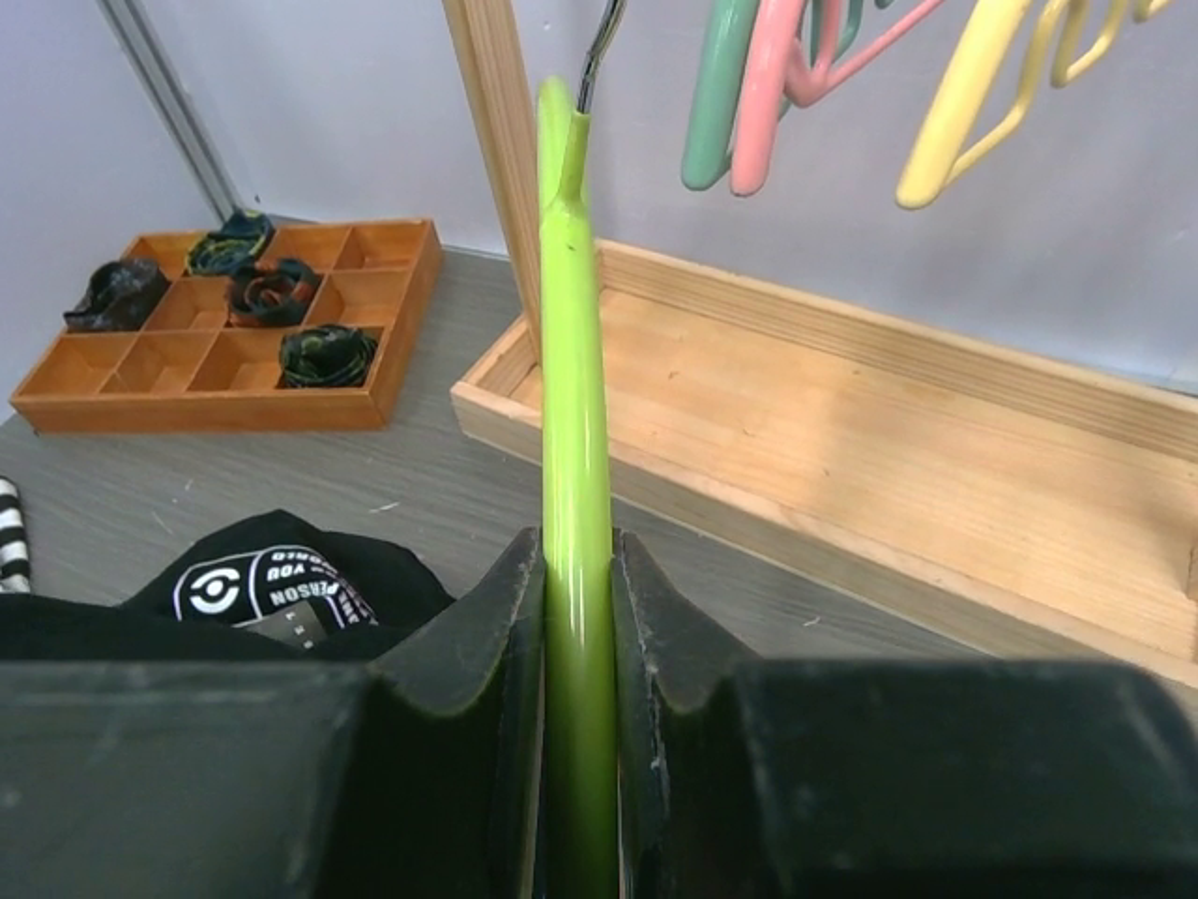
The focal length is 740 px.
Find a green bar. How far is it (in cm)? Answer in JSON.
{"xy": [581, 650], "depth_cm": 11.2}
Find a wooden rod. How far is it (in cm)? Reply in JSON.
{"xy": [483, 32], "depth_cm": 44.6}
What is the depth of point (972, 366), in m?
0.589
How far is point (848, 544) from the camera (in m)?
0.479
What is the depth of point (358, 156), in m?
0.805
